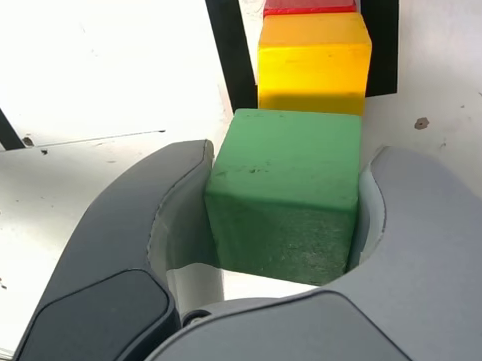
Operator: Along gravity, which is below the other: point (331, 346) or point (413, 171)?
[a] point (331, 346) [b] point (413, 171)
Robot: b
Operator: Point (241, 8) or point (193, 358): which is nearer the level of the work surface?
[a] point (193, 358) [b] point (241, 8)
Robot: b
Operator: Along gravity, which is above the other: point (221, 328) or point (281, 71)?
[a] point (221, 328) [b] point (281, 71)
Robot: a
